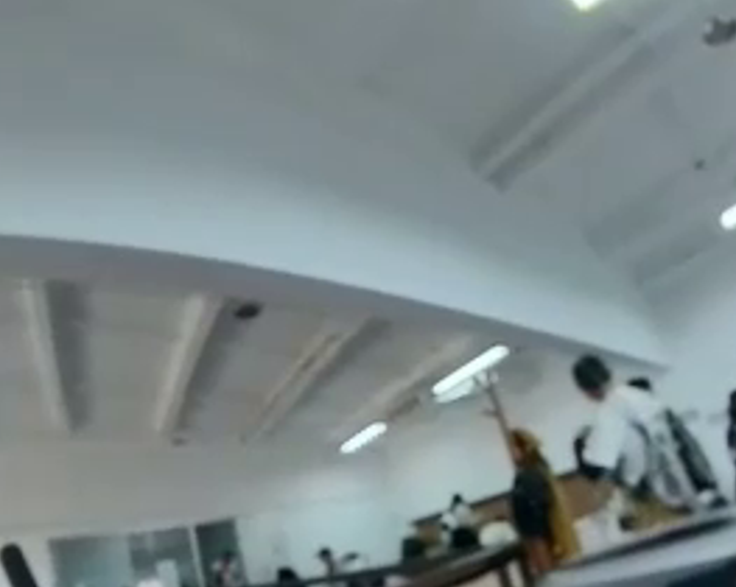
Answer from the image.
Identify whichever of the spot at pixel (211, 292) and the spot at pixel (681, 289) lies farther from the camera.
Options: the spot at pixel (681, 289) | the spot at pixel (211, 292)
the spot at pixel (681, 289)
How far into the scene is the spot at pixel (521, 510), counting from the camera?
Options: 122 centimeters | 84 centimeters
122 centimeters
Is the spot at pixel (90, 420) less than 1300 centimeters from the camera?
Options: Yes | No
Yes
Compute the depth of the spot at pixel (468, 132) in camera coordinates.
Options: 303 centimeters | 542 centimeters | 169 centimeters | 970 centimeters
303 centimeters
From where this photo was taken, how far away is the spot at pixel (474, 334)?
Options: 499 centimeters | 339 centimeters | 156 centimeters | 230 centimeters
230 centimeters
